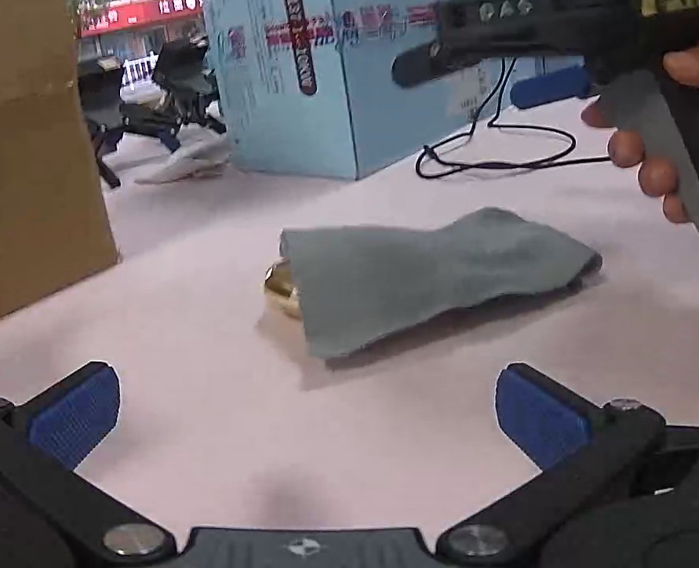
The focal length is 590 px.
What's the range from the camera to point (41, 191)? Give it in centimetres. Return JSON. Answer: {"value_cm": 35.3}
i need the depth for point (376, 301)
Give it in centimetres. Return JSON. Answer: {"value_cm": 28.2}
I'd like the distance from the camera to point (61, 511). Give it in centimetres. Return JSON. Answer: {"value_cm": 6.5}
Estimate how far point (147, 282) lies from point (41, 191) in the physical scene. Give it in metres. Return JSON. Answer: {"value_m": 0.097}
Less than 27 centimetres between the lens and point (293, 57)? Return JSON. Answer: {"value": false}
